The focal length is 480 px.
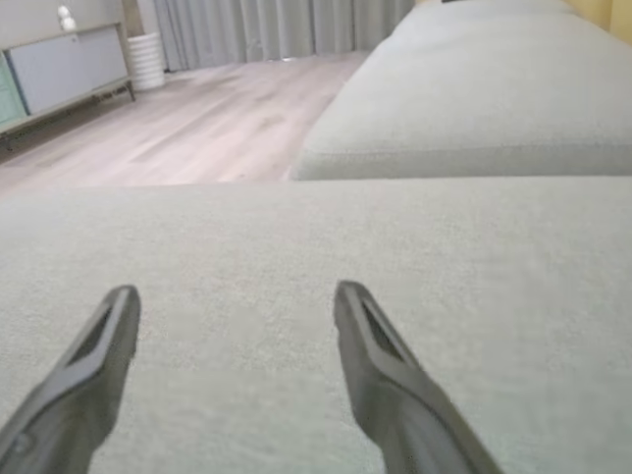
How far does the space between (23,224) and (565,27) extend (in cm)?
119.1

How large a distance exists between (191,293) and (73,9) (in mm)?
3479

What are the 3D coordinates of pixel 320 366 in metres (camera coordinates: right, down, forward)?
(0.002, 0.065, 0.242)

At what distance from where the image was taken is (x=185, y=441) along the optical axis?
212 millimetres

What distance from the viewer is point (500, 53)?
0.960 m

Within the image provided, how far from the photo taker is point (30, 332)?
0.290 meters

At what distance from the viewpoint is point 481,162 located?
25.42 inches

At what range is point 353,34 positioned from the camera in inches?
148.42

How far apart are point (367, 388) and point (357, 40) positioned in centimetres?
399.7

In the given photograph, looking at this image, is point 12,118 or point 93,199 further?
point 12,118

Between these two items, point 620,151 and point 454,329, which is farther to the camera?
point 620,151

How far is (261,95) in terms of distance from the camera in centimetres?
276.7

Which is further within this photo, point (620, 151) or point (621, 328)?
point (620, 151)

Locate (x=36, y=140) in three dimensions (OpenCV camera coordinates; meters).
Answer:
(-1.543, -0.543, 2.494)

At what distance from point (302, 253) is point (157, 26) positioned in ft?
14.081

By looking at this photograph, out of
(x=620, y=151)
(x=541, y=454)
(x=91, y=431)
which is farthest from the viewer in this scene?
(x=620, y=151)

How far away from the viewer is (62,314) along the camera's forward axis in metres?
0.302

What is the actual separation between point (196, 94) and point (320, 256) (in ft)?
9.934

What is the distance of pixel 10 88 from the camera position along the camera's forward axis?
2169mm

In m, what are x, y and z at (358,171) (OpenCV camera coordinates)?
(0.056, -0.089, 0.682)

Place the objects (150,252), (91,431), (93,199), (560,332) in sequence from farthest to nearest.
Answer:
(93,199), (150,252), (560,332), (91,431)

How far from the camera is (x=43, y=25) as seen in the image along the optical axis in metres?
2.777

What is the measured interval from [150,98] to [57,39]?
80.6 cm
